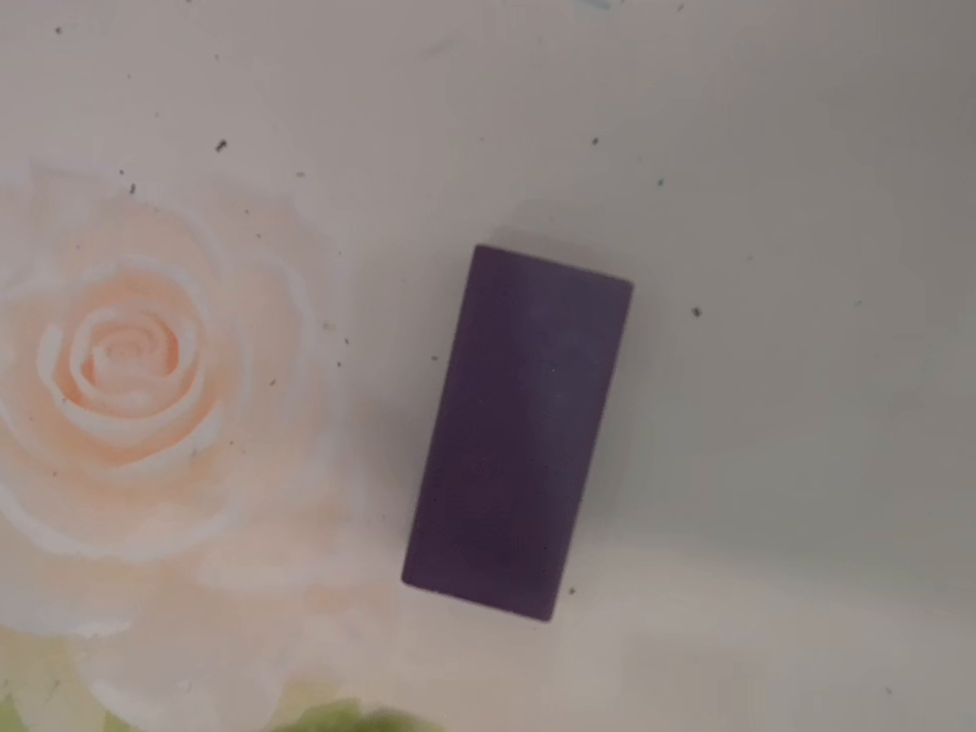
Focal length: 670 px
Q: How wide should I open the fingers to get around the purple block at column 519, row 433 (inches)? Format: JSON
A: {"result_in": 1.2}
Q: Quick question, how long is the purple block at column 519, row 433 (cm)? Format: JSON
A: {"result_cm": 6.2}
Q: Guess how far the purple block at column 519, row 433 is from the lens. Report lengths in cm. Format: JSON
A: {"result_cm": 12.6}
